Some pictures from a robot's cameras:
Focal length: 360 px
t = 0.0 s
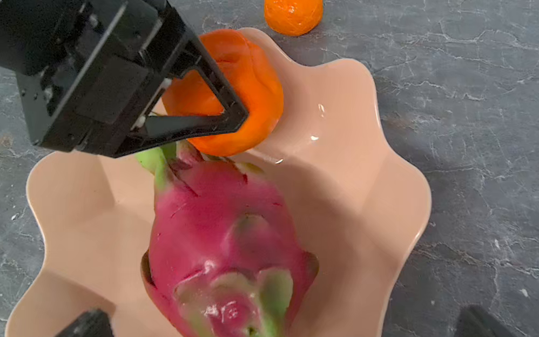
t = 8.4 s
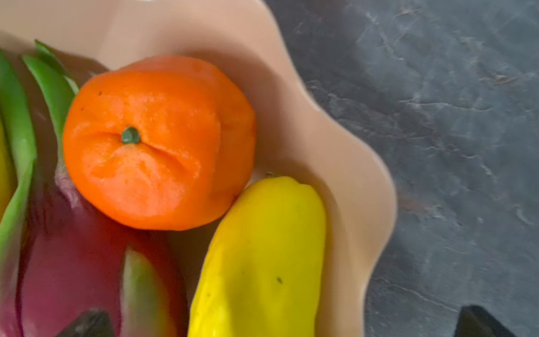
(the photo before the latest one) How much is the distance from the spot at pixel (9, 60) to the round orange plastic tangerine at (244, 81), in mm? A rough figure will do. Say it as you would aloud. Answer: one hundred eleven millimetres
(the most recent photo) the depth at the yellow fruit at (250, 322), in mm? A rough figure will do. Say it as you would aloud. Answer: one hundred thirty-four millimetres
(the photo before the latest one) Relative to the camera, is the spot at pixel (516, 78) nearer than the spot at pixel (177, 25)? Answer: no
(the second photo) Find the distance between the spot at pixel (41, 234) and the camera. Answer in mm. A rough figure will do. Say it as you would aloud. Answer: one hundred fifty-two millimetres
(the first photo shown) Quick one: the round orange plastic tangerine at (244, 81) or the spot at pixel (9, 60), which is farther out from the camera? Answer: the round orange plastic tangerine at (244, 81)
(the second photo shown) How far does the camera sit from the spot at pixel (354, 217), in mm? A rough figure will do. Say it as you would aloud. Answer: one hundred fifty-seven millimetres
